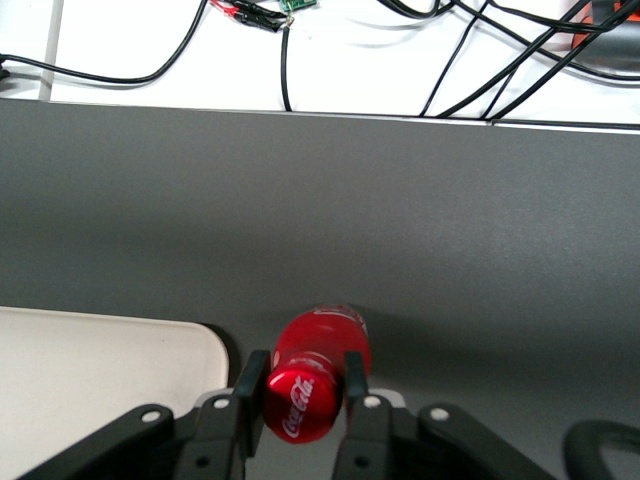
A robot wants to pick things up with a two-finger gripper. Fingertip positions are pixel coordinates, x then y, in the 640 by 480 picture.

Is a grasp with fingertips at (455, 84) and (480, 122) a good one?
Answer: Yes

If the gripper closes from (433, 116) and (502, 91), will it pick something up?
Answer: No

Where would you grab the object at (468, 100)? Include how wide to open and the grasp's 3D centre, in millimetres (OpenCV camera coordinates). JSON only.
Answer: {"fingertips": [[459, 90], [475, 117]], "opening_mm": 28, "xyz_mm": [122, -116, 327]}

